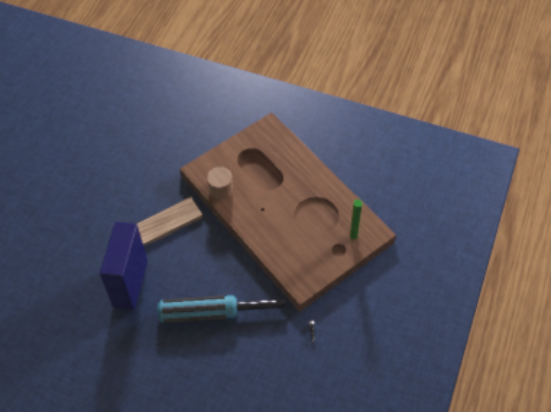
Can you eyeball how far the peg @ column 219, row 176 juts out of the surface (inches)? 0.9 inches
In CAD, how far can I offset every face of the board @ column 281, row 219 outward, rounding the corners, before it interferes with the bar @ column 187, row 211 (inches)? 0.3 inches
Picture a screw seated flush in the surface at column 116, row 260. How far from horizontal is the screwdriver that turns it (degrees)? 90°
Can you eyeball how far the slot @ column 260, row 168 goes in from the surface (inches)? 0.4 inches
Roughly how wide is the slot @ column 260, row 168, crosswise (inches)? 1.2 inches
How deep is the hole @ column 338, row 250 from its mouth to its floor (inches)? 0.2 inches
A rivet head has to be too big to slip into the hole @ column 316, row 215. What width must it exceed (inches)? 1.7 inches
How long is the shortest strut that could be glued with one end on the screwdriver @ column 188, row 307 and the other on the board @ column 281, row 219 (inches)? 0.2 inches
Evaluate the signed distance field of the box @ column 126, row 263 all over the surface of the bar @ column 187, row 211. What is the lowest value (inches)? 0.3 inches
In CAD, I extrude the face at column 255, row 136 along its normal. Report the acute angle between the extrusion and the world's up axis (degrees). 0°
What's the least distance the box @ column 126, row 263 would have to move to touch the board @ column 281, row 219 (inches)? 3.2 inches
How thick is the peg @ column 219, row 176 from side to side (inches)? 1.0 inches
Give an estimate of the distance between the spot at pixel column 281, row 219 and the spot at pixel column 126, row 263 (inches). 6.5 inches
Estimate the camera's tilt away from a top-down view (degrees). 33°
